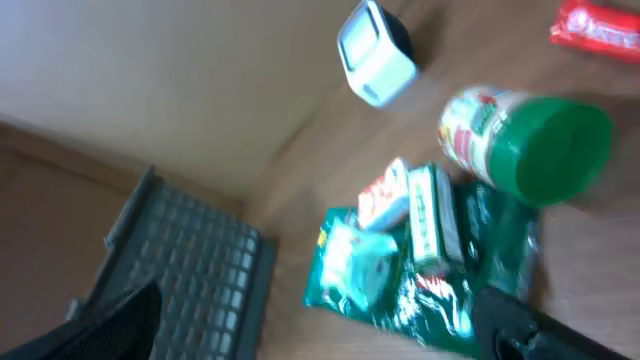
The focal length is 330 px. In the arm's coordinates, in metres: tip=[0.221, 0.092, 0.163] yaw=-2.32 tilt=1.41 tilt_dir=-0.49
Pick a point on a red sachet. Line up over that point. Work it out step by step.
Red sachet: pixel (595, 25)
Going straight down, the gripper lands: below the image
Offset right in the image: about 0.120 m
Offset up in the image: about 0.197 m
Image right, in the arm's axes = (cos(yaw), sin(yaw)) = (cos(-2.32), sin(-2.32)) = (-0.681, -0.732)
Image up, in the arm's axes = (-sin(yaw), cos(yaw)) = (0.732, -0.681)
Move = offset right * image right + offset up * image up = 0.120 * (-0.681, -0.732) + 0.197 * (0.732, -0.681) = (0.062, -0.222) m
Goal = tip + move = (0.221, 0.092) + (0.062, -0.222) = (0.283, -0.130) m
Length of the move = sqrt(0.062^2 + (-0.222)^2) = 0.230 m
Lined up before moving (within 0.02 m)? 0.230 >= 0.02, so no
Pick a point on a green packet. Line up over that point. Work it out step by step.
Green packet: pixel (352, 262)
Going straight down, the gripper lands: below the image
Offset right in the image: about -0.146 m
Offset up in the image: about 0.143 m
Image right, in the arm's axes = (cos(yaw), sin(yaw)) = (cos(-2.32), sin(-2.32)) = (-0.681, -0.732)
Image up, in the arm's axes = (-sin(yaw), cos(yaw)) = (0.732, -0.681)
Move = offset right * image right + offset up * image up = -0.146 * (-0.681, -0.732) + 0.143 * (0.732, -0.681) = (0.204, 0.009) m
Goal = tip + move = (0.221, 0.092) + (0.204, 0.009) = (0.425, 0.101) m
Length of the move = sqrt(0.204^2 + 0.009^2) = 0.204 m
Lined up before moving (within 0.02 m)? 0.204 >= 0.02, so no
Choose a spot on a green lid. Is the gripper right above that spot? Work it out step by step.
Green lid: pixel (525, 135)
Going straight down, the gripper lands: below the image
Offset right in the image: about 0.050 m
Offset up in the image: about 0.108 m
Image right, in the arm's axes = (cos(yaw), sin(yaw)) = (cos(-2.32), sin(-2.32)) = (-0.681, -0.732)
Image up, in the arm's axes = (-sin(yaw), cos(yaw)) = (0.732, -0.681)
Move = offset right * image right + offset up * image up = 0.050 * (-0.681, -0.732) + 0.108 * (0.732, -0.681) = (0.045, -0.110) m
Goal = tip + move = (0.221, 0.092) + (0.045, -0.110) = (0.266, -0.018) m
Length of the move = sqrt(0.045^2 + (-0.110)^2) = 0.119 m
Lined up (within 0.02 m)? 0.119 >= 0.02, so no
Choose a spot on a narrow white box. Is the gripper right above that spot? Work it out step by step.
Narrow white box: pixel (432, 214)
Going straight down, the gripper lands: below the image
Offset right in the image: about -0.043 m
Offset up in the image: about 0.133 m
Image right, in the arm's axes = (cos(yaw), sin(yaw)) = (cos(-2.32), sin(-2.32)) = (-0.681, -0.732)
Image up, in the arm's axes = (-sin(yaw), cos(yaw)) = (0.732, -0.681)
Move = offset right * image right + offset up * image up = -0.043 * (-0.681, -0.732) + 0.133 * (0.732, -0.681) = (0.127, -0.059) m
Goal = tip + move = (0.221, 0.092) + (0.127, -0.059) = (0.348, 0.033) m
Length of the move = sqrt(0.127^2 + (-0.059)^2) = 0.140 m
Lined up (within 0.02 m)? 0.140 >= 0.02, so no
